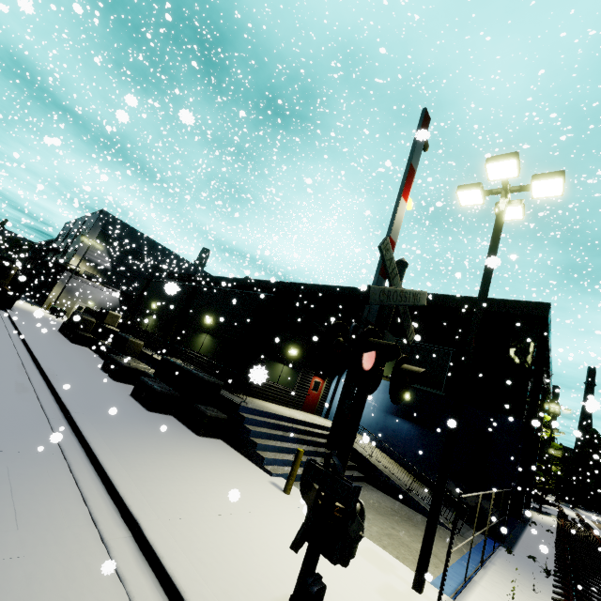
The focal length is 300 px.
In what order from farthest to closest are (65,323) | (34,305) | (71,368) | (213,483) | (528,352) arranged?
1. (34,305)
2. (65,323)
3. (528,352)
4. (71,368)
5. (213,483)

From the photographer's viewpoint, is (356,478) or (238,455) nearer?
(238,455)

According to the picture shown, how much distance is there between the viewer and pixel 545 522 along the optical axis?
2288 cm

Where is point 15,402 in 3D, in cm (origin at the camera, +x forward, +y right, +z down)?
(811, -769, 275)

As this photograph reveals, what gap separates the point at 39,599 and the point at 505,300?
734 inches

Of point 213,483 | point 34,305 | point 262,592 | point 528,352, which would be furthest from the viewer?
point 34,305

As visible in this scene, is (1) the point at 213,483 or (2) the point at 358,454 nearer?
(1) the point at 213,483

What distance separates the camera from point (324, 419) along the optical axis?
19.0 m

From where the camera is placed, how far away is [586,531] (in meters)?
26.0

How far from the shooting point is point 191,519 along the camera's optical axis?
211 inches

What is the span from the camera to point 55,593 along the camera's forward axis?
3.44 metres

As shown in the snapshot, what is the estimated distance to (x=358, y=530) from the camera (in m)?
3.77

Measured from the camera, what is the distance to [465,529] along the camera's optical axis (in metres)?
12.2

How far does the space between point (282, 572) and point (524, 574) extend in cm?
1011

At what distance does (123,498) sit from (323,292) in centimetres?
1934

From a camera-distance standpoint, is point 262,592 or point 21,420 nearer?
point 262,592

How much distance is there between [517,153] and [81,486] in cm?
1175

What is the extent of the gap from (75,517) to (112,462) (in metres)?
1.53

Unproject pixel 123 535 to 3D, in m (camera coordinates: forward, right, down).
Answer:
(4.62, -2.72, 3.61)

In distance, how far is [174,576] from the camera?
3936 millimetres

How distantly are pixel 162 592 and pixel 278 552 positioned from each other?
217 cm

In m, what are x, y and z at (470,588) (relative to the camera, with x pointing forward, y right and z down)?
(7.30, 4.12, 6.99)

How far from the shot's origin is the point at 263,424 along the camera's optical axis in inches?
451
